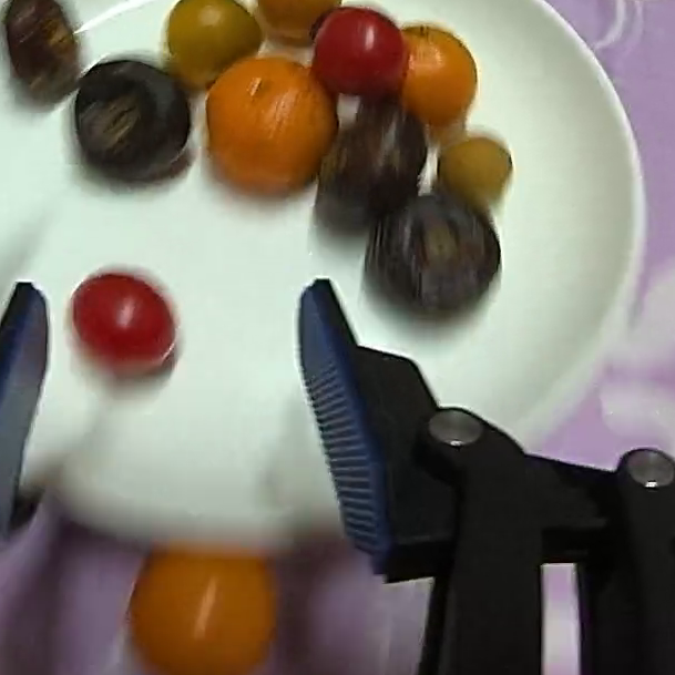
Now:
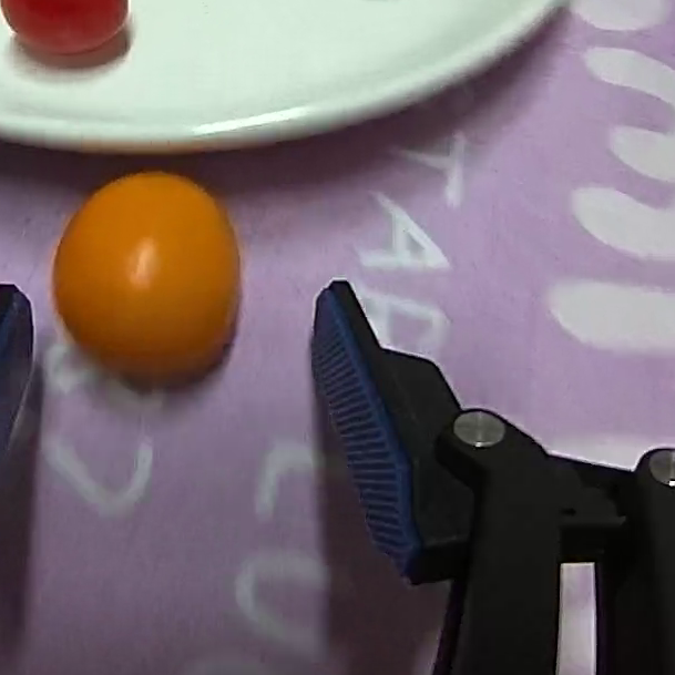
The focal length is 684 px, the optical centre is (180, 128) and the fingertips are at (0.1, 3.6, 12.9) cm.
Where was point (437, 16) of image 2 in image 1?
[477, 377]
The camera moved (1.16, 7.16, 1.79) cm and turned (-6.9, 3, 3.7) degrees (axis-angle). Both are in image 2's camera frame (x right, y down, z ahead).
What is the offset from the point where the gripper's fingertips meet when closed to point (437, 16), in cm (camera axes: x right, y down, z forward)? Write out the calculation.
In image 1: (477, 377)
Lens distortion: too large to triangulate
Estimated depth ≈ 16.7 cm
Right of the camera ≈ 6.7 cm
Down from the camera ≈ -2.9 cm
Offset = (right, down, depth) − fingertips = (6.7, -2.9, 16.7) − (0.1, 3.6, 12.9) = (6.6, -6.5, 3.8) cm
Between the fingers? no
